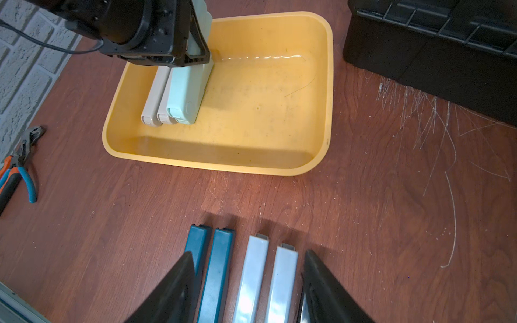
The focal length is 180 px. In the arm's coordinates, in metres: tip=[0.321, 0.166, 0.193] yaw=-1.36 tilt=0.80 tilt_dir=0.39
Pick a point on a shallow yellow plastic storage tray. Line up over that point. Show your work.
Shallow yellow plastic storage tray: pixel (261, 128)
Going straight down, the gripper lands at: (274, 238)
Offset right in the image: about -0.018 m
Offset up in the image: about 0.166 m
Image right, in the arm's axes = (cos(yaw), sin(yaw)) = (cos(-1.36), sin(-1.36)) = (0.209, -0.978)
Image up, in the arm's axes = (-sin(yaw), cos(yaw)) = (0.978, 0.209)
Move = offset right * image right + offset up * image up = -0.018 * (0.209, -0.978) + 0.166 * (0.978, 0.209) = (0.159, 0.052) m
New position = tip + move = (0.321, 0.166) + (0.159, 0.052) = (0.480, 0.218) m
Length of the move = sqrt(0.159^2 + 0.052^2) = 0.167 m
Lined up already (within 0.02 m)? 0.167 >= 0.02, so no
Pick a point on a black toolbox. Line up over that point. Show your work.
Black toolbox: pixel (442, 46)
Going straight down, the gripper lands at: (274, 238)
Offset right in the image: about 0.208 m
Offset up in the image: about 0.205 m
Image right, in the arm's axes = (cos(yaw), sin(yaw)) = (cos(-1.36), sin(-1.36)) = (0.209, -0.978)
Image up, in the arm's axes = (-sin(yaw), cos(yaw)) = (0.978, 0.209)
Move = offset right * image right + offset up * image up = 0.208 * (0.209, -0.978) + 0.205 * (0.978, 0.209) = (0.244, -0.161) m
New position = tip + move = (0.321, 0.166) + (0.244, -0.161) = (0.565, 0.005) m
Length of the move = sqrt(0.244^2 + (-0.161)^2) = 0.292 m
Lined up already (within 0.02 m)? 0.292 >= 0.02, so no
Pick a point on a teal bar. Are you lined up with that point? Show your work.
Teal bar: pixel (216, 280)
Going straight down, the gripper lands at: (274, 238)
Offset right in the image: about -0.076 m
Offset up in the image: about -0.048 m
Image right, in the arm's axes = (cos(yaw), sin(yaw)) = (cos(-1.36), sin(-1.36)) = (0.209, -0.978)
Image up, in the arm's axes = (-sin(yaw), cos(yaw)) = (0.978, 0.209)
Move = offset right * image right + offset up * image up = -0.076 * (0.209, -0.978) + (-0.048) * (0.978, 0.209) = (-0.063, 0.064) m
New position = tip + move = (0.321, 0.166) + (-0.063, 0.064) = (0.258, 0.230) m
Length of the move = sqrt((-0.063)^2 + 0.064^2) = 0.090 m
Lined up (within 0.02 m)? 0.090 >= 0.02, so no
